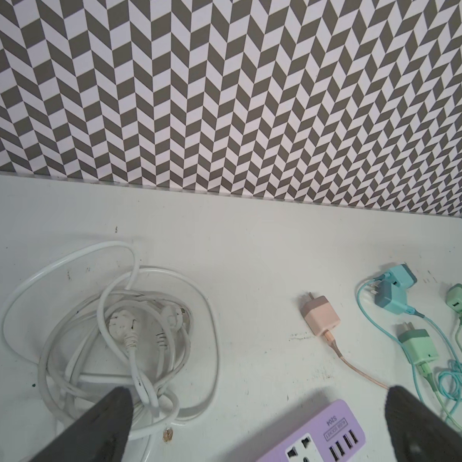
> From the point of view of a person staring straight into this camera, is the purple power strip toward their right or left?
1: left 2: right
1
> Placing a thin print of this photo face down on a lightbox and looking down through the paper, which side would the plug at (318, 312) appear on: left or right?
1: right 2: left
2
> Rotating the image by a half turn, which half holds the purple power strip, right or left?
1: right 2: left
2
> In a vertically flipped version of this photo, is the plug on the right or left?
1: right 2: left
1
